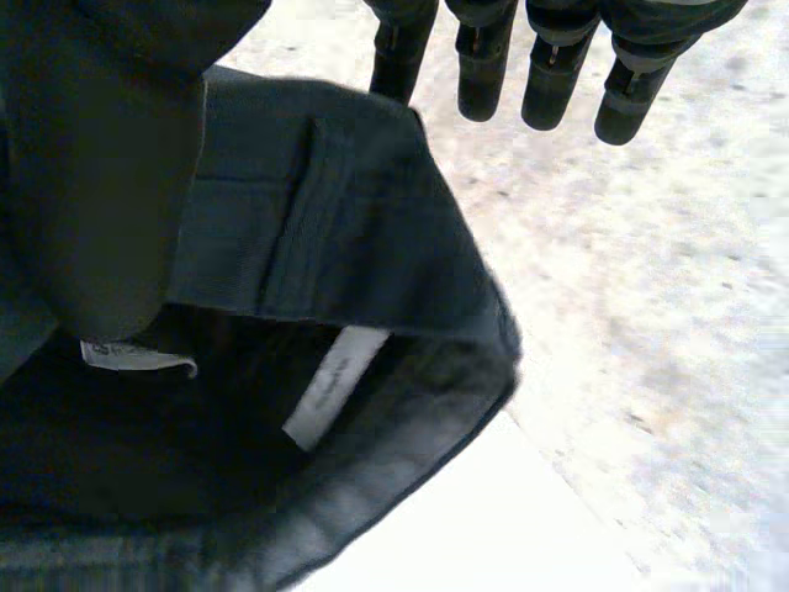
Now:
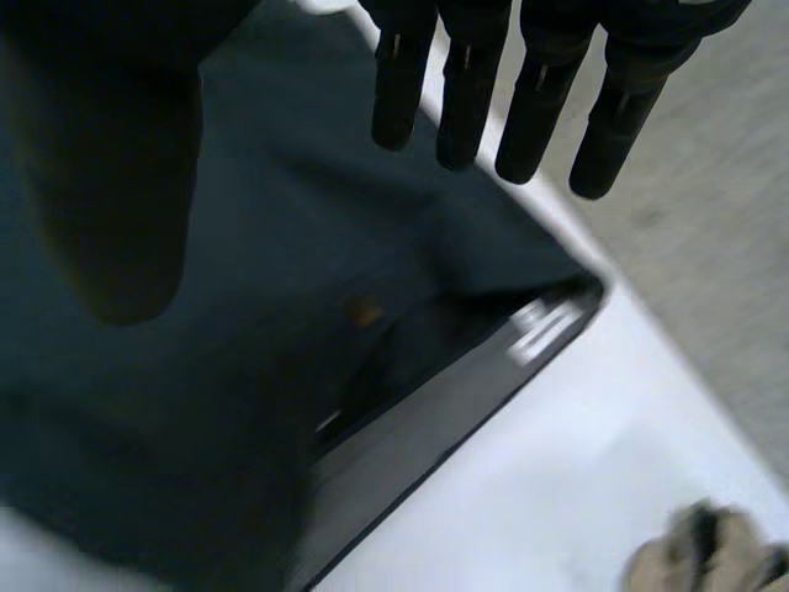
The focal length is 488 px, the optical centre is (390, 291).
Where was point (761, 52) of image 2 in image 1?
[566, 142]
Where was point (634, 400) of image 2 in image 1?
[498, 516]
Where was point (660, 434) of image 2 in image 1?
[529, 553]
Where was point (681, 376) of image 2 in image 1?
[534, 466]
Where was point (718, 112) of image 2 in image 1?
[537, 195]
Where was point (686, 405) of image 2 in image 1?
[545, 501]
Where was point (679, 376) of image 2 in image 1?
[533, 467]
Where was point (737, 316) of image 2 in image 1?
[577, 395]
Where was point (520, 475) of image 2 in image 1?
out of view
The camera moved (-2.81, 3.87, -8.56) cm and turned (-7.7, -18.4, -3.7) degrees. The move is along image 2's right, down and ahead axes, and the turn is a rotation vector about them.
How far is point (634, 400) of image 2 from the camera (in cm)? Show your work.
In image 1: (498, 516)
Lens distortion: small
Corrected for the turn = (498, 516) rotated by (7.7, 18.4, 3.7) degrees = (655, 475)
Disparity in y = 475 − 400 = 75 px
Pixels from centre = 475 − 291 = 184 px
Depth = (focal length × move down − pixels from centre × move ahead) ÷ disparity = (488 × 3.87 − 184 × (-8.56)) ÷ 75 = (1888.56 − (-1575.04)) ÷ 75 = 3463.6 ÷ 75 = 46.2 cm
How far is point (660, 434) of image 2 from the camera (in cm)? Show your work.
In image 1: (529, 553)
Lens distortion: small
Corrected for the turn = (529, 553) rotated by (7.7, 18.4, 3.7) degrees = (688, 519)
Disparity in y = 519 − 434 = 85 px
Pixels from centre = 519 − 291 = 228 px
Depth = (focal length × move down − pixels from centre × move ahead) ÷ disparity = (488 × 3.87 − 228 × (-8.56)) ÷ 85 = (1888.56 − (-1951.68)) ÷ 85 = 3840.24 ÷ 85 = 45.2 cm
